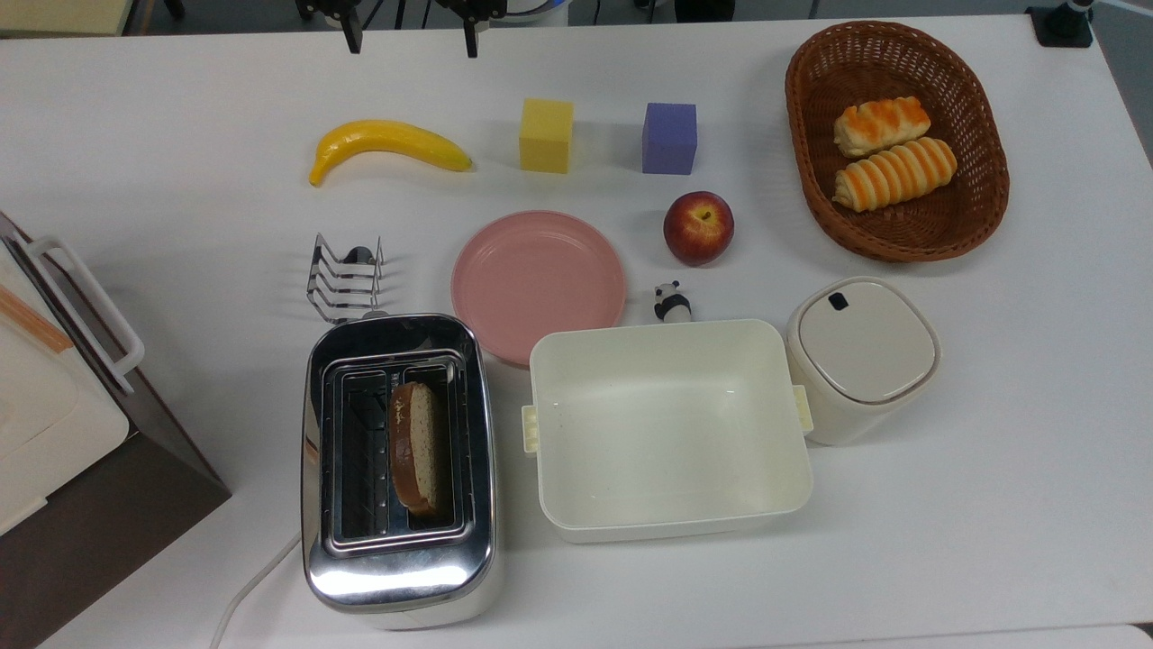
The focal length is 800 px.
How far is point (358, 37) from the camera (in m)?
0.63
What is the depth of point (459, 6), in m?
0.59
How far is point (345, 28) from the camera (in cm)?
61.2
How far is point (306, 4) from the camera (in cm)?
58.9
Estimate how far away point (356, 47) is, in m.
0.63
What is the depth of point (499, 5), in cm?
58.6
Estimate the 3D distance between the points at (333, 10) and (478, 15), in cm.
10.7
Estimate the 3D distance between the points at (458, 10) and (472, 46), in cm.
3.9
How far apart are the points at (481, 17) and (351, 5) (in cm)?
9.5
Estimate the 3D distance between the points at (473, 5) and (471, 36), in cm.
2.7
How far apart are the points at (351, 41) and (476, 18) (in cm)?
10.3
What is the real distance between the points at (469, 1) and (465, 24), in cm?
1.7
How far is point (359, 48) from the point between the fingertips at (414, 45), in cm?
4.3
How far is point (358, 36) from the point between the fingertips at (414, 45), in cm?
4.3
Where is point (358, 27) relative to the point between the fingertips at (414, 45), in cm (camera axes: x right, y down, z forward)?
-4.2, -1.1, -0.9
